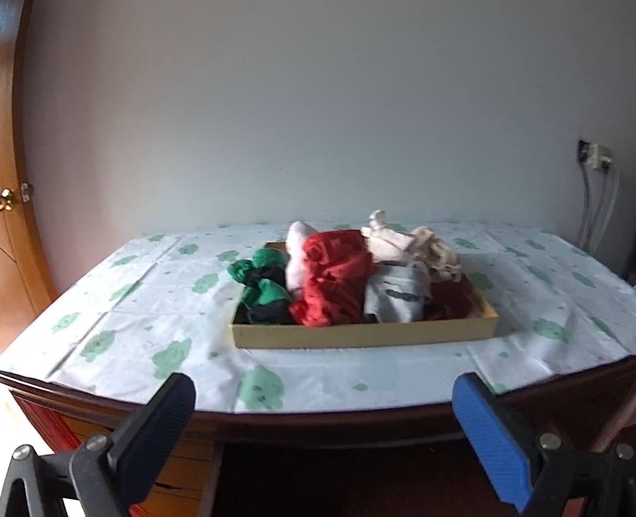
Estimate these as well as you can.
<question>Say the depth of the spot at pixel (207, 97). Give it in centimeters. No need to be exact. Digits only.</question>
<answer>66</answer>
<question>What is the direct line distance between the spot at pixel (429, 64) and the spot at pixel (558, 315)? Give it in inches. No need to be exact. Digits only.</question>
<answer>25</answer>
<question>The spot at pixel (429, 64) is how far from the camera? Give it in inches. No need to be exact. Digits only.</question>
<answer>25</answer>
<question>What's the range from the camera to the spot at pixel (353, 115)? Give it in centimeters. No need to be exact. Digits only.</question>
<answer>68</answer>
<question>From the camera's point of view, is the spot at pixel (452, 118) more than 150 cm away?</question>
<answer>No</answer>
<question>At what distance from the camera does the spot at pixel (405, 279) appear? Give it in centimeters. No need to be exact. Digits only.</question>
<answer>33</answer>
